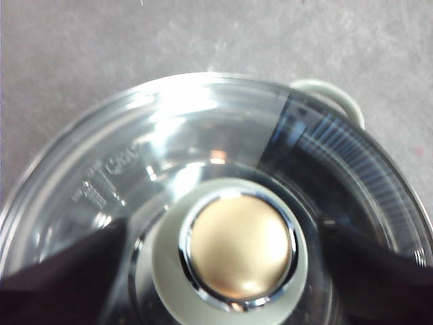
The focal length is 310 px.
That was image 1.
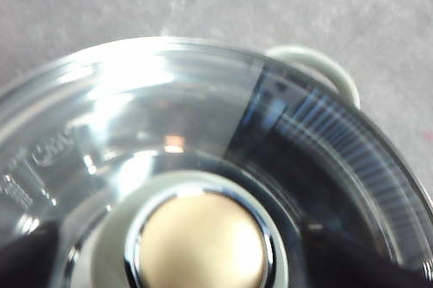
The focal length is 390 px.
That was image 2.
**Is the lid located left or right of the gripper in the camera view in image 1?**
left

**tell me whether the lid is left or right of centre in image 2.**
left

